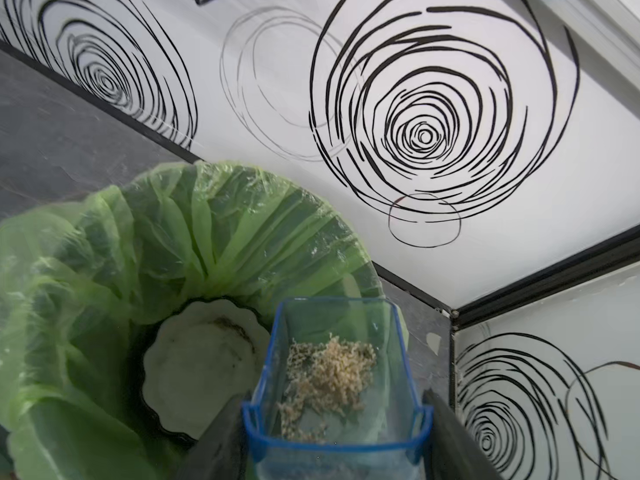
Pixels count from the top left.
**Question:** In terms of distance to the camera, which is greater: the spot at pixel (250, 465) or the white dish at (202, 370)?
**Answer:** The white dish at (202, 370).

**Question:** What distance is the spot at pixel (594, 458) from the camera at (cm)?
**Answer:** 32.3 cm.

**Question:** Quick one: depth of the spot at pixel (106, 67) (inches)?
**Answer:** 18.6 in.

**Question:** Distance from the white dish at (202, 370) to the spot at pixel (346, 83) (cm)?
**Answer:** 37.2 cm.

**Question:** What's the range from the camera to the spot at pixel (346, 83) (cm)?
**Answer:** 37.5 cm.

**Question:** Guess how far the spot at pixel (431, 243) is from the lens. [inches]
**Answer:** 20.1 in.

